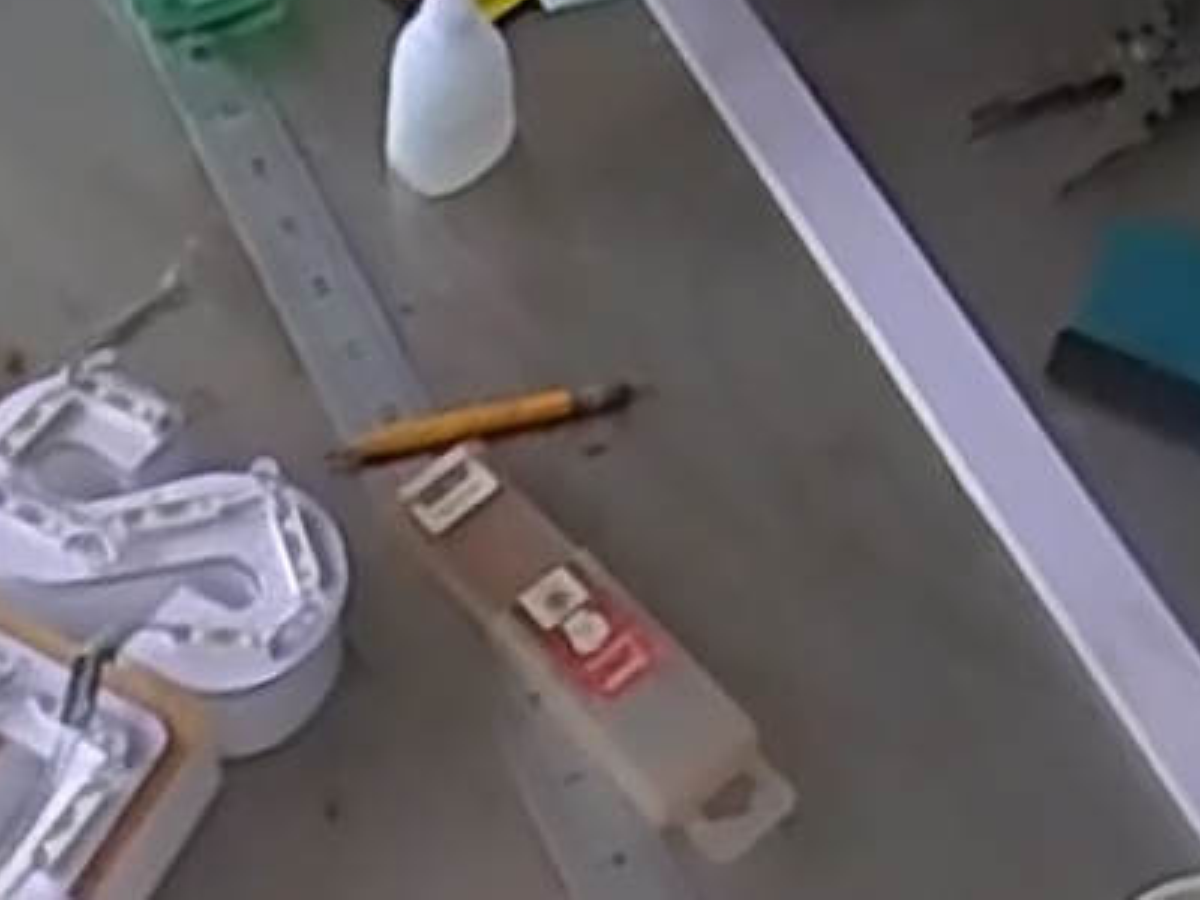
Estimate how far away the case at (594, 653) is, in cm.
65.7
